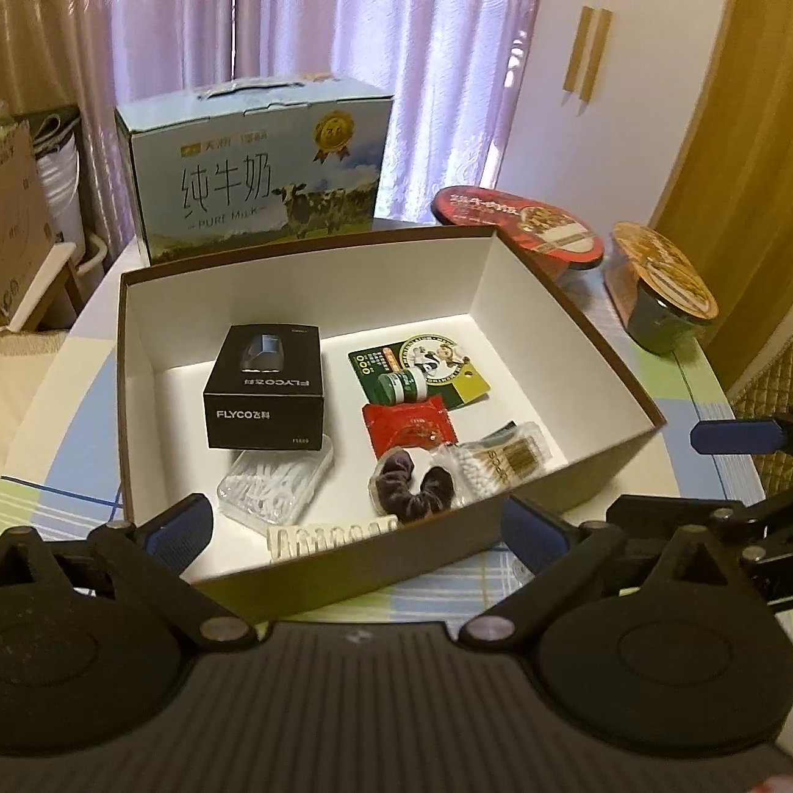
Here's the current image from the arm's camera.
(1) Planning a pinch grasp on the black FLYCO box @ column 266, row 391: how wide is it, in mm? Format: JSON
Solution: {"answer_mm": 78}
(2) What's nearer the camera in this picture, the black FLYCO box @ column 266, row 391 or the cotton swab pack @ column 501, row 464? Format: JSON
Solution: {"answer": "black FLYCO box"}
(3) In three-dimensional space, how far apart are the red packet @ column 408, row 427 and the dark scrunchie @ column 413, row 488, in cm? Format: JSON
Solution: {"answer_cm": 4.9}
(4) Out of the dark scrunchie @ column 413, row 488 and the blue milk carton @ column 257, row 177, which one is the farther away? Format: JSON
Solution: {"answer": "blue milk carton"}
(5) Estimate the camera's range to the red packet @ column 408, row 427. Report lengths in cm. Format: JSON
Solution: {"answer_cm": 35.3}
